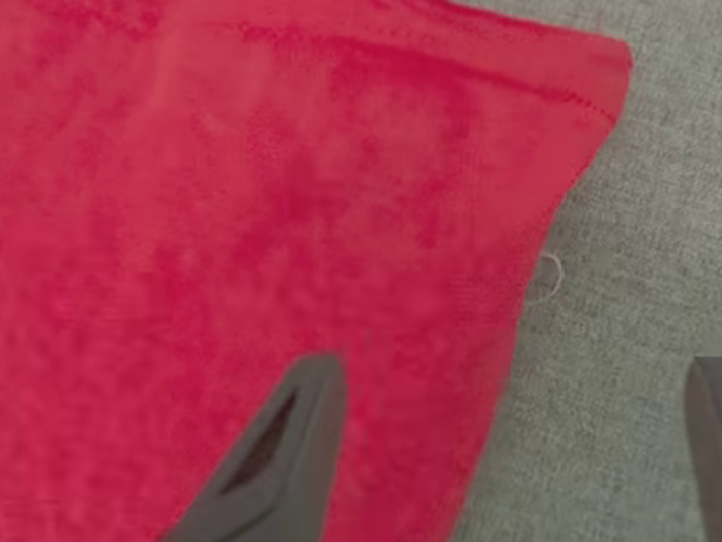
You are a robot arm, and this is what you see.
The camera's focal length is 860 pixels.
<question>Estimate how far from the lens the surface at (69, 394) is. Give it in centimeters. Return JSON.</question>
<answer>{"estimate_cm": 16.3}</answer>
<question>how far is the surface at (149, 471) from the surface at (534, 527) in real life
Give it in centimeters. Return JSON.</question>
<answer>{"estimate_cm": 6.7}</answer>
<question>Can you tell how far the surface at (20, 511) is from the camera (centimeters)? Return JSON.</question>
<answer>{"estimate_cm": 15.7}</answer>
